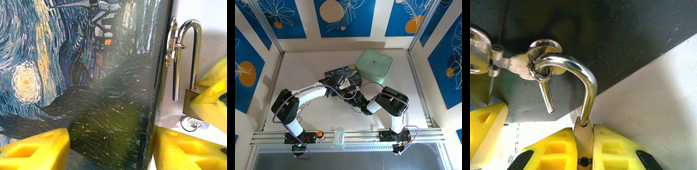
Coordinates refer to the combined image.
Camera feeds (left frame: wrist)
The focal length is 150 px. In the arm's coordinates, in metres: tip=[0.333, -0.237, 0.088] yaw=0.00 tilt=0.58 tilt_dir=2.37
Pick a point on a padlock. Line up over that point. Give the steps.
Padlock: pixel (192, 97)
Where the gripper would land: (109, 134)
Error right in the image ≈ 0.049 m
Error up in the image ≈ 0.019 m
Image right, in the arm's axes = (cos(yaw), sin(yaw)) = (cos(0.00), sin(0.00)) = (1.000, 0.000)
Image up, in the arm's axes = (-sin(yaw), cos(yaw)) = (0.000, 1.000)
Move = error right × image right + error up × image up = 0.049 × (1.000, 0.000) + 0.019 × (0.000, 1.000) = (0.049, 0.019) m
Goal = tip + move = (0.333, -0.237) + (0.049, 0.019) = (0.382, -0.218) m
Length of the move = √(0.049² + 0.019²) = 0.053 m
Lined up before the move (within 0.02 m)? 0.053 ≥ 0.02, so no
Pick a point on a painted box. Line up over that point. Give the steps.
Painted box: pixel (80, 65)
Where the gripper would land: (109, 134)
Error right in the image ≈ -0.009 m
Error up in the image ≈ 0.044 m
Image right, in the arm's axes = (cos(yaw), sin(yaw)) = (cos(0.00), sin(0.00)) = (1.000, 0.000)
Image up, in the arm's axes = (-sin(yaw), cos(yaw)) = (0.000, 1.000)
Move = error right × image right + error up × image up = -0.009 × (1.000, 0.000) + 0.044 × (0.000, 1.000) = (-0.009, 0.044) m
Goal = tip + move = (0.333, -0.237) + (-0.009, 0.044) = (0.324, -0.193) m
Length of the move = √((-0.009)² + 0.044²) = 0.045 m
Lined up before the move (within 0.02 m)? 0.045 ≥ 0.02, so no
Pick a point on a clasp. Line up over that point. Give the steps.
Clasp: pixel (171, 46)
Where the gripper would land: (109, 134)
Error right in the image ≈ 0.036 m
Error up in the image ≈ 0.050 m
Image right, in the arm's axes = (cos(yaw), sin(yaw)) = (cos(0.00), sin(0.00)) = (1.000, 0.000)
Image up, in the arm's axes = (-sin(yaw), cos(yaw)) = (0.000, 1.000)
Move = error right × image right + error up × image up = 0.036 × (1.000, 0.000) + 0.050 × (0.000, 1.000) = (0.036, 0.050) m
Goal = tip + move = (0.333, -0.237) + (0.036, 0.050) = (0.369, -0.187) m
Length of the move = √(0.036² + 0.050²) = 0.062 m
Lined up before the move (within 0.02 m)? 0.062 ≥ 0.02, so no
